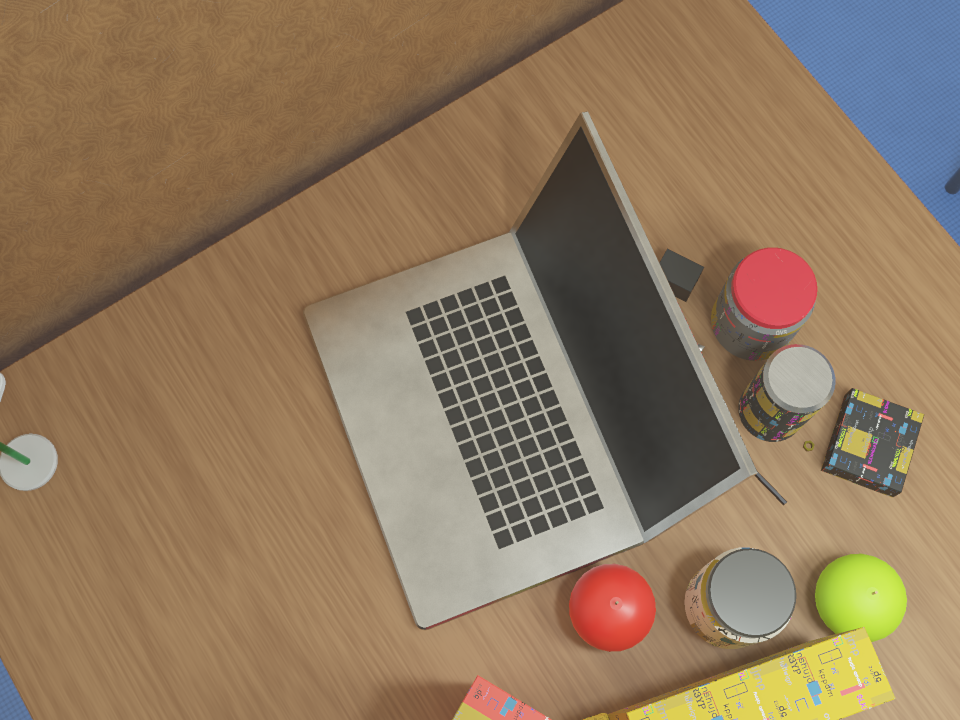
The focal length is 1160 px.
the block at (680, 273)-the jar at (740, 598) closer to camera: jar
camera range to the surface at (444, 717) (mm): 1091
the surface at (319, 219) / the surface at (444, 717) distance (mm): 530
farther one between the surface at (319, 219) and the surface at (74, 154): surface at (319, 219)
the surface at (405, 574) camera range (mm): 1119
